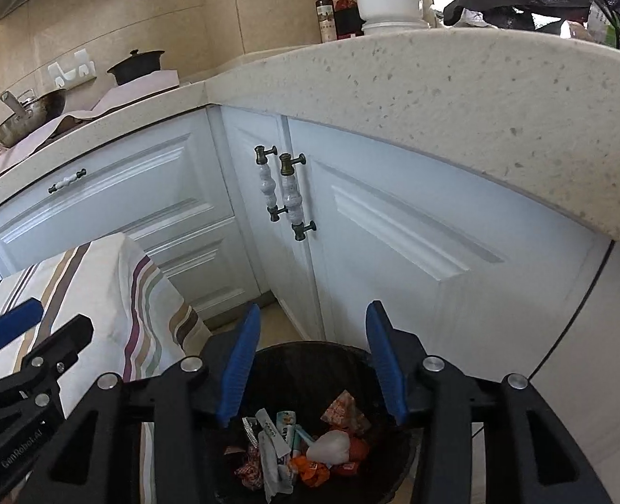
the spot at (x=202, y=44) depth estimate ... 0.918 meters
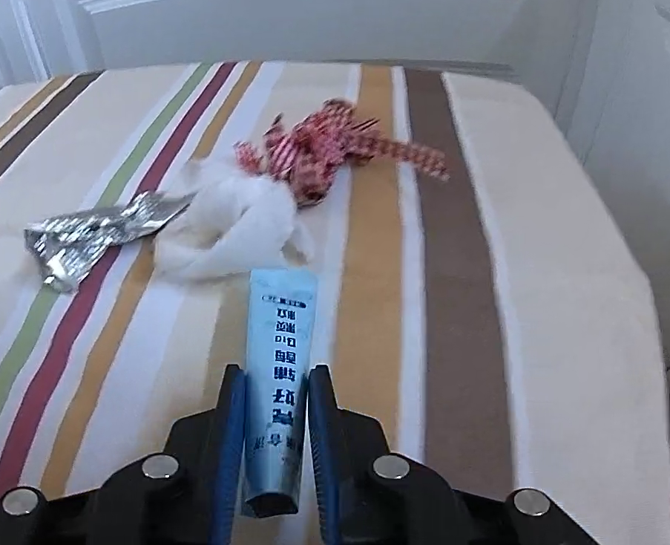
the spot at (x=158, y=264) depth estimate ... 0.167 meters
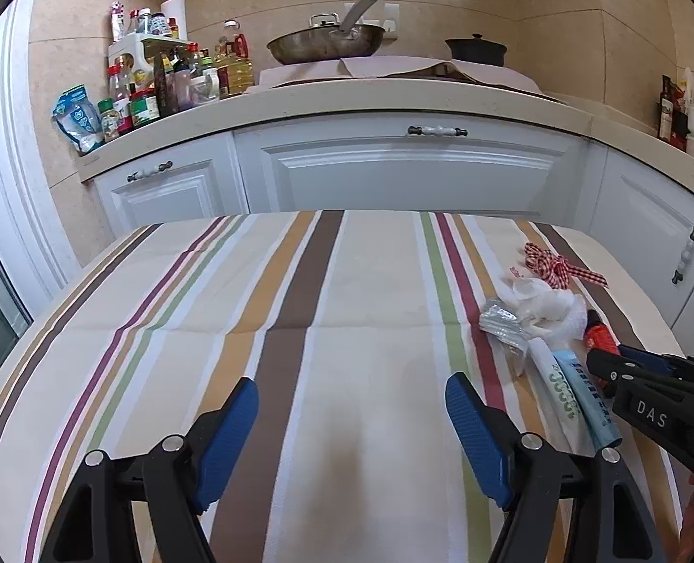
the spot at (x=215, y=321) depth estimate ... 0.232 meters
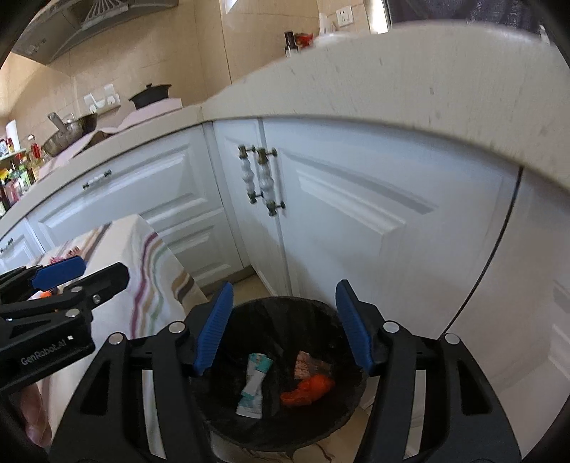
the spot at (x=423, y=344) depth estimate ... 0.065 meters
